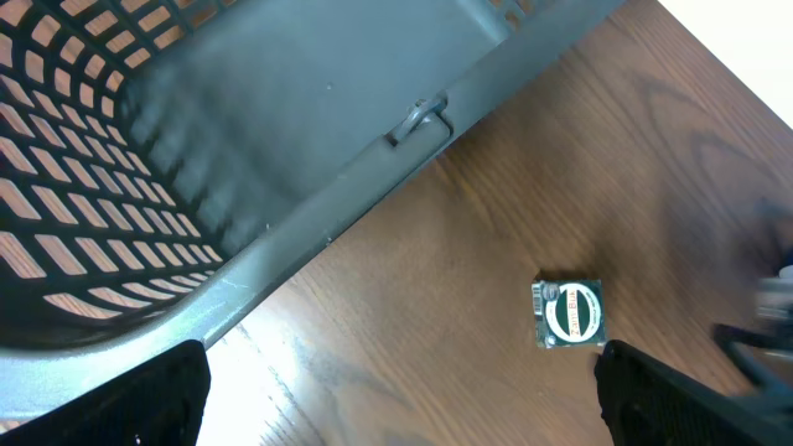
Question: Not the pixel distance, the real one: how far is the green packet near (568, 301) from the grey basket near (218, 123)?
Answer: Around 15 in

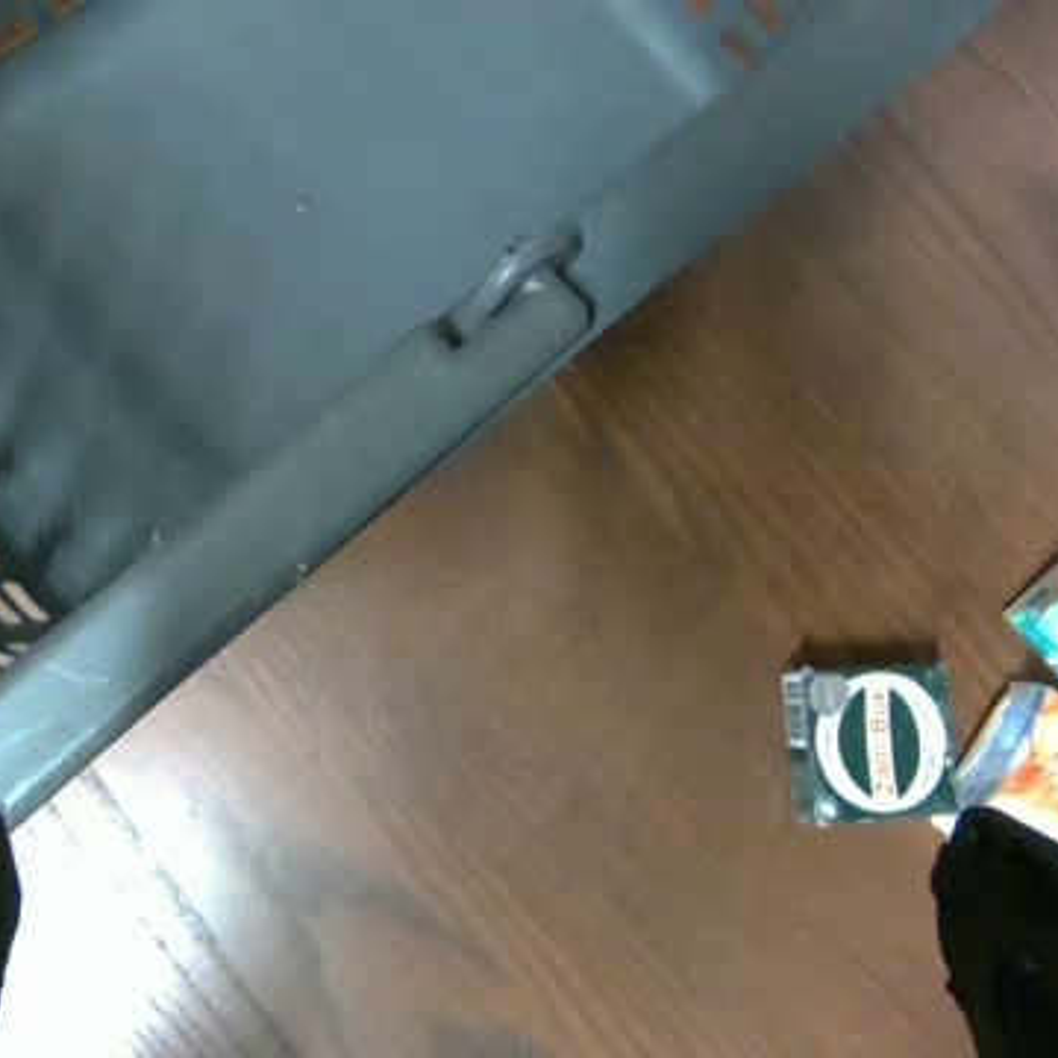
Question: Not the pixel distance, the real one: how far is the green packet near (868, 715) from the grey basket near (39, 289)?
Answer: Around 15 in

